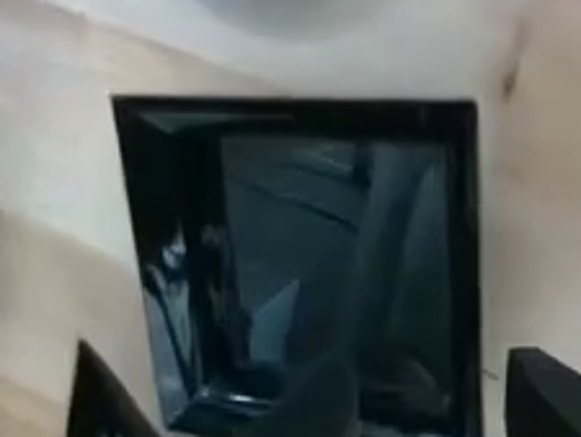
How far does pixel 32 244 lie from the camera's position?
0.185 metres

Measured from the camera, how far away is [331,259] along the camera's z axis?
0.144m

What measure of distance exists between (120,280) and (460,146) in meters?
0.081

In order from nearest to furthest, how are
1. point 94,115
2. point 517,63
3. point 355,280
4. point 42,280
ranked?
point 517,63 → point 355,280 → point 94,115 → point 42,280

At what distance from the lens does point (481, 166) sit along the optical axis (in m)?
0.128

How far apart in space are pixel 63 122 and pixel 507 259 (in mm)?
91

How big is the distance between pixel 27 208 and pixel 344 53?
84 mm

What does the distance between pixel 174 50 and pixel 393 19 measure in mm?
42

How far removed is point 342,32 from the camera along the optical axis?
0.133 m

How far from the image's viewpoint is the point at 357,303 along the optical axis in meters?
0.144

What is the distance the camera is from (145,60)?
0.155 metres

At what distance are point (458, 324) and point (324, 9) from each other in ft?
0.179

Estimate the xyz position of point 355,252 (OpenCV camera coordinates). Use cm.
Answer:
(1.1, 0.6, 14.1)

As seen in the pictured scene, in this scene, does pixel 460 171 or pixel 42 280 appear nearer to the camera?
pixel 460 171

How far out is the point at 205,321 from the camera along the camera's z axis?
0.158 metres

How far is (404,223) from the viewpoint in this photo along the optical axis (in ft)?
0.442

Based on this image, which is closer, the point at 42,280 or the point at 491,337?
the point at 491,337

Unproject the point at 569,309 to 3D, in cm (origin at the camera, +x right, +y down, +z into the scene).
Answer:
(4.4, 1.4, 12.7)

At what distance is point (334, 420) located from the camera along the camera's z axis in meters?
0.082

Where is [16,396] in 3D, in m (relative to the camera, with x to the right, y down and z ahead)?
(-0.064, 0.043, 0.205)

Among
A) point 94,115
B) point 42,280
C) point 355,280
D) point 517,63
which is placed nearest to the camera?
point 517,63

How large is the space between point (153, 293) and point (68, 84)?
0.145 feet
